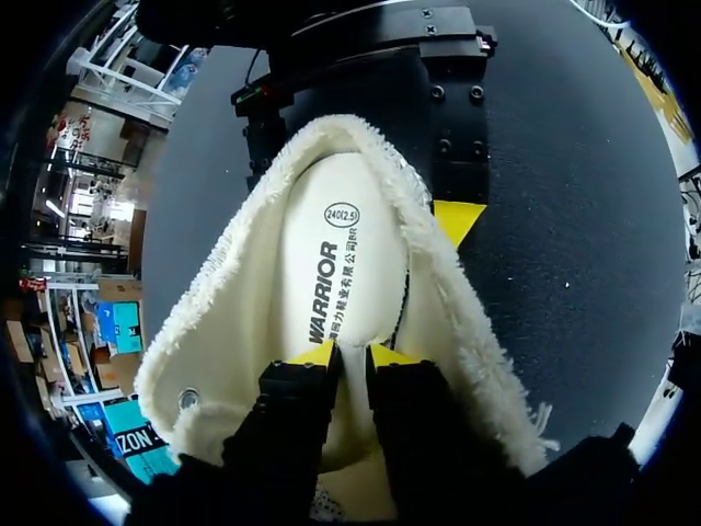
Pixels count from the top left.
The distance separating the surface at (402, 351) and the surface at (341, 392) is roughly 37 mm.
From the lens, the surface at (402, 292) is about 96 mm away.
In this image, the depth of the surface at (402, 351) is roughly 96 mm.
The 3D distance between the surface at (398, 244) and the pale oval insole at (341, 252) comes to 25 mm.
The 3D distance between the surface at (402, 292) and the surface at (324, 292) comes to 35 mm.
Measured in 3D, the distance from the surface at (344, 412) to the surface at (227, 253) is 94 mm.
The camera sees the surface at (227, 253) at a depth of 87 mm.
